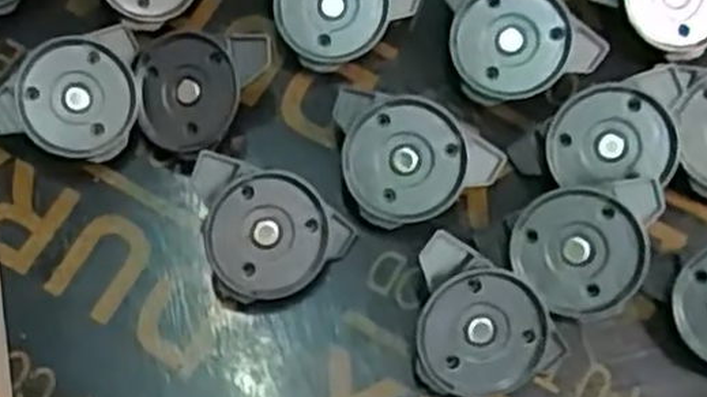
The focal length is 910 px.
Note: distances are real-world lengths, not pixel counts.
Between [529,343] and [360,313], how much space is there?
0.057 m

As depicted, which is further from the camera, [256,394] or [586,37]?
[586,37]

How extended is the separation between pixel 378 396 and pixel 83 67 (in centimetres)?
15.6

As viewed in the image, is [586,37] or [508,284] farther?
[586,37]

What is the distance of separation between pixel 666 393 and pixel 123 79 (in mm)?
218

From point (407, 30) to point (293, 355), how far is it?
0.136 meters

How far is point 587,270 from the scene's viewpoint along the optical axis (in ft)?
1.033

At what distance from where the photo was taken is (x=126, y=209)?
328mm

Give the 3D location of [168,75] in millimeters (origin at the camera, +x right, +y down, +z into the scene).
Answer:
(-67, -45, 327)

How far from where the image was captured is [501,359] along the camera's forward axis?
0.998 ft

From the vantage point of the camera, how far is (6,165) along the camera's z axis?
1.083 feet

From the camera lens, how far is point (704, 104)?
1.100ft

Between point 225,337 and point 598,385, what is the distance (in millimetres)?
127

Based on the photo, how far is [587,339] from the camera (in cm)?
32.1

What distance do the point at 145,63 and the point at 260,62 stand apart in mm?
43

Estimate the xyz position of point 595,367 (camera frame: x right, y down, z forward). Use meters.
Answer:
(0.081, 0.057, 0.320)

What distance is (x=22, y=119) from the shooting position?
12.43 inches

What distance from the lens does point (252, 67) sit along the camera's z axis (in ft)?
1.066

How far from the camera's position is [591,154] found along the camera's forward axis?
1.082 feet

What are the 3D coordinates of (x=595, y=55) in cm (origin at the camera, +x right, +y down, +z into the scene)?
(8.7, -5.2, 34.3)
